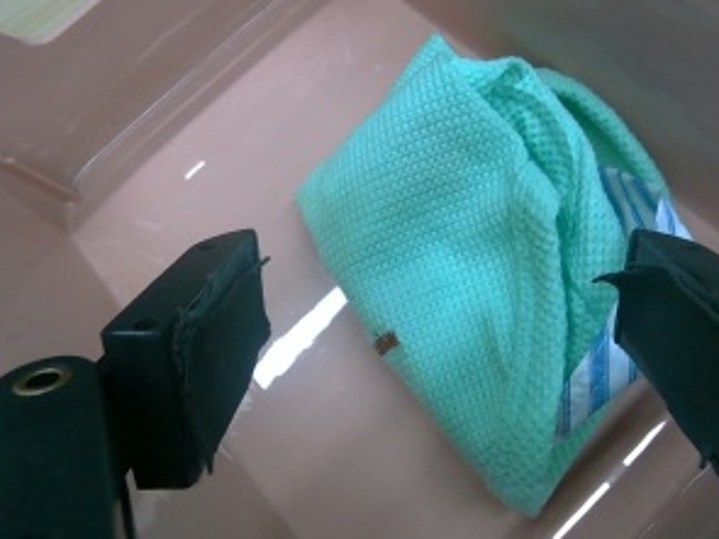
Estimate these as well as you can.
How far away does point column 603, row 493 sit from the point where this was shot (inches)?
6.2 inches.
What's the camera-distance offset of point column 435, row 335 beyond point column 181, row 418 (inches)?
3.0 inches.
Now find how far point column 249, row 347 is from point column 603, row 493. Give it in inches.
4.9 inches.
